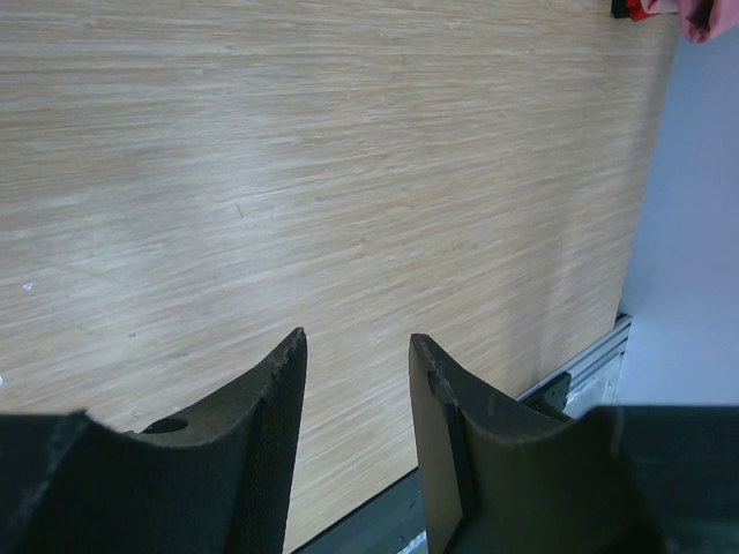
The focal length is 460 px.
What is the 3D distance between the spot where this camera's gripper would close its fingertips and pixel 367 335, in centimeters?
24.4

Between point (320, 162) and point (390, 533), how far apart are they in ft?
1.39

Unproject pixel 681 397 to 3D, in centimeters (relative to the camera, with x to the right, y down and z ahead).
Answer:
(54.2, 20.6, 78.0)

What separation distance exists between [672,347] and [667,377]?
0.06m

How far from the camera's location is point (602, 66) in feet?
1.61

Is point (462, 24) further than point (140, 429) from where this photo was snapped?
Yes

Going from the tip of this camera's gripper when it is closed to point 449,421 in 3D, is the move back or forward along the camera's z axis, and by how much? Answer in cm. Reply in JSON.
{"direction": "back", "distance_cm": 7.2}

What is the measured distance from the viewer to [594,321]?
2.291 feet

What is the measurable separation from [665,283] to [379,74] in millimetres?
660

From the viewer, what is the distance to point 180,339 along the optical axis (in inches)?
11.25

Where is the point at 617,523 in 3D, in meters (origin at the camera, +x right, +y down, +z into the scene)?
(0.019, 0.019, 0.035)

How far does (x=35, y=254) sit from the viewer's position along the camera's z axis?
0.22 m

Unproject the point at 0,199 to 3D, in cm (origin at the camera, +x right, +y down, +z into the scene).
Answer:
(-17.2, -3.7, 20.9)

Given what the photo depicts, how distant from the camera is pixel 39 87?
0.672 feet

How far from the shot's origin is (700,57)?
60.9 cm

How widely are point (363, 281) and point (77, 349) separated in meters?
0.20

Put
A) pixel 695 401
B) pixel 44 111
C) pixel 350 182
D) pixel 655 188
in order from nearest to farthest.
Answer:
pixel 44 111
pixel 350 182
pixel 655 188
pixel 695 401

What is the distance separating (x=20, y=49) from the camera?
197mm

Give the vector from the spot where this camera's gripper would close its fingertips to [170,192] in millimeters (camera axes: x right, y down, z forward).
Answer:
(-110, -68, 105)

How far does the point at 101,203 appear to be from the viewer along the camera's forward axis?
23.5cm

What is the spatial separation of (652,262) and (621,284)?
0.251 feet

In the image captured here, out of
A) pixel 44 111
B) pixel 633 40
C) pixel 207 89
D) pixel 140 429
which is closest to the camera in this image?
pixel 44 111

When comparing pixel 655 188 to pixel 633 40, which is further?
pixel 655 188

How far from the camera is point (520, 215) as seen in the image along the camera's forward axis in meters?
0.48

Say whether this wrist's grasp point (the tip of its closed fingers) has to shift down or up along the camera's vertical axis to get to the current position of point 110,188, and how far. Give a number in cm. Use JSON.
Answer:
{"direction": "up", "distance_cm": 6.6}

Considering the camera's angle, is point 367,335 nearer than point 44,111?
No

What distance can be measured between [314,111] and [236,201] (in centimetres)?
7.8
